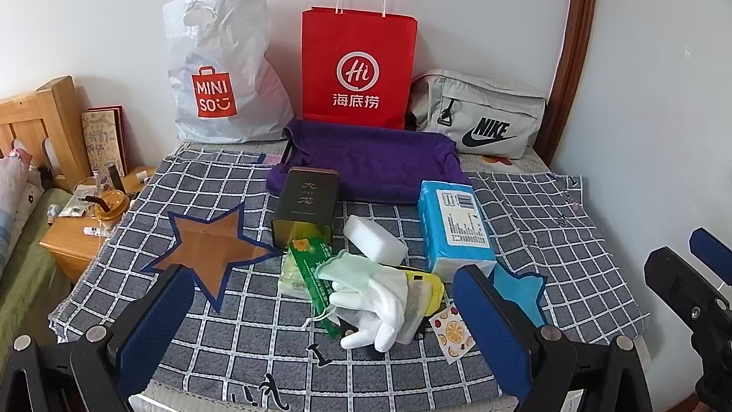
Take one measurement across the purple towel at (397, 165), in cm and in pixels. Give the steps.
Actual span ≈ 34.9 cm
Edges: (281, 157), (462, 170)
Span in the image = sqrt((462 - 281)^2 + (170 - 157)^2) = 181 px
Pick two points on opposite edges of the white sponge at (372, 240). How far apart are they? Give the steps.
Actual span ≈ 9.2 cm
Edges: (346, 221), (402, 262)
Span in the image = sqrt((402 - 346)^2 + (262 - 221)^2) = 69 px
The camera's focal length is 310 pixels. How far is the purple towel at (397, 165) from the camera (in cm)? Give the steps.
Distance from the camera = focal length * actual span / span in the image = 310 * 34.9 / 181 = 59.8 cm
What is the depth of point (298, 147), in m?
0.610
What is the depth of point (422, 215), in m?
0.465
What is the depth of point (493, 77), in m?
0.703
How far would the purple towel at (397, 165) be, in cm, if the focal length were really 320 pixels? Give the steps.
Distance from the camera = focal length * actual span / span in the image = 320 * 34.9 / 181 = 61.7 cm
